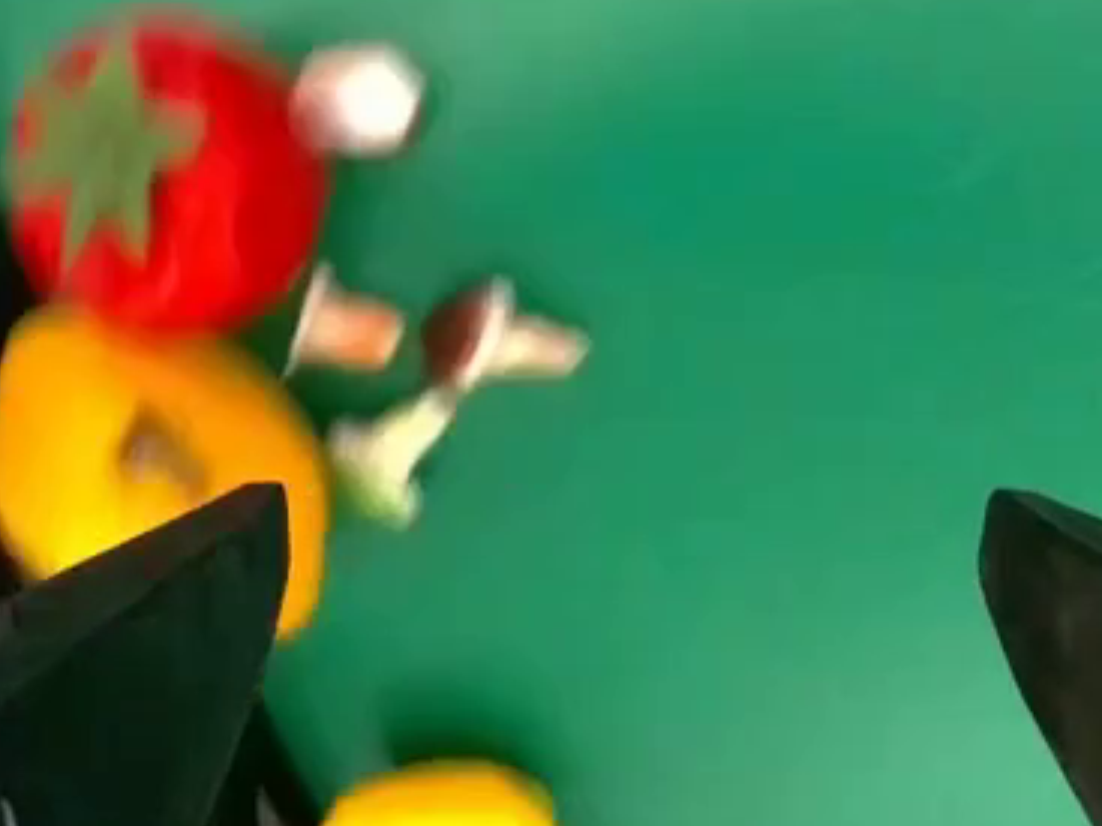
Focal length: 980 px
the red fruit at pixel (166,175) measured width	6.8 centimeters
